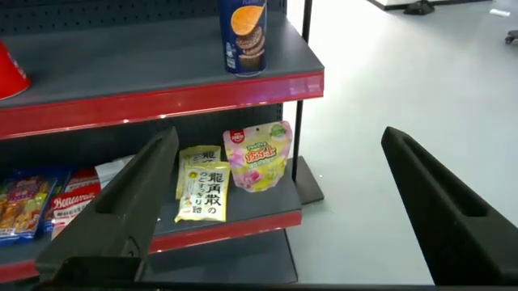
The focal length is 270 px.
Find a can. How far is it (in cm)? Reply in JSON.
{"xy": [241, 12], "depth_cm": 31.9}
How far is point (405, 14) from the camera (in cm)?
263.8
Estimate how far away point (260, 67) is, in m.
0.378
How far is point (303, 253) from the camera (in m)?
1.109
